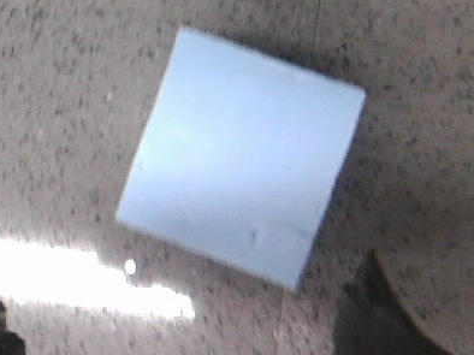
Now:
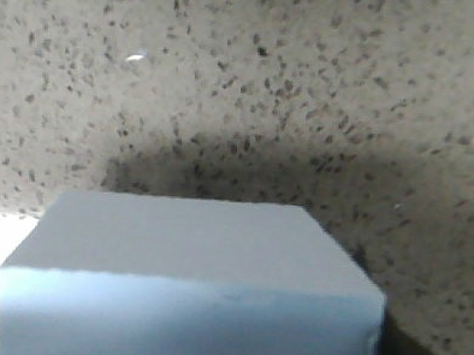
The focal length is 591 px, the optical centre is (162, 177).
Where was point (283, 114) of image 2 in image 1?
[35, 33]
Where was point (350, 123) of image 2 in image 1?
[78, 40]
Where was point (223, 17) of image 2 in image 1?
out of view
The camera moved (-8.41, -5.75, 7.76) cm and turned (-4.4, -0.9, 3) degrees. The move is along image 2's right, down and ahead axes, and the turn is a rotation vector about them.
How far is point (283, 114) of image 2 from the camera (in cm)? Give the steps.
Same point in image 1: (35, 33)
Lens distortion: small
With the camera's turn undone = (35, 33) rotated by (4.4, 0.9, -3) degrees = (33, -9)
Disparity in x = 33 - 283 = -250 px
Pixels from centre = 33 - 162 = -129 px
Depth = (focal length · move right - pixels from centre · move ahead) / disparity = (591 · (-8.41) - (-129) · 7.76) / (-250) = (-4970.31 - (-1001.04)) / (-250) = -3969.27 / (-250) = 15.9 cm
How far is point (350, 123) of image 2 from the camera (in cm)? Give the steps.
Same point in image 1: (78, 40)
Lens distortion: small
With the camera's turn undone = (78, 40) rotated by (4.4, 0.9, -3) degrees = (77, -4)
Disparity in x = 77 - 350 = -273 px
Pixels from centre = 77 - 162 = -85 px
Depth = (focal length · move right - pixels from centre · move ahead) / disparity = (591 · (-8.41) - (-85) · 7.76) / (-273) = (-4970.31 - (-659.6)) / (-273) = -4310.71 / (-273) = 15.8 cm
